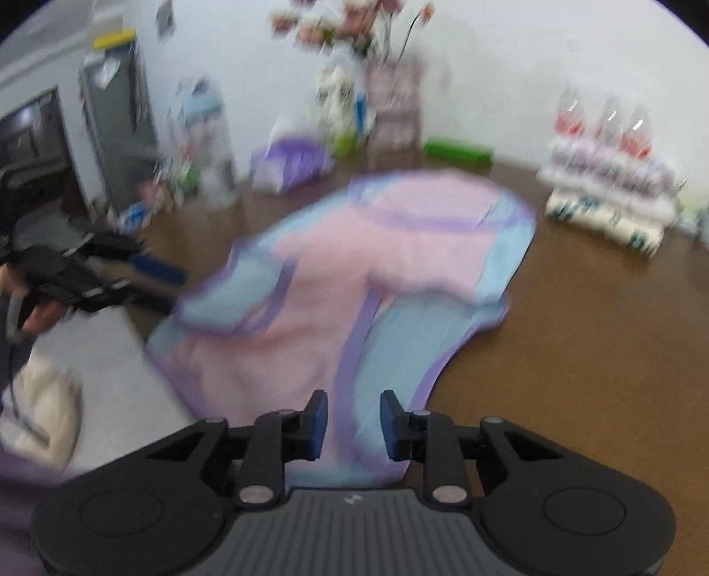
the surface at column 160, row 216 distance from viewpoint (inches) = 21.8
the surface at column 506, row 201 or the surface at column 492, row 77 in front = surface at column 506, row 201
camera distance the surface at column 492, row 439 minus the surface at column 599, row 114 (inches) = -14.4
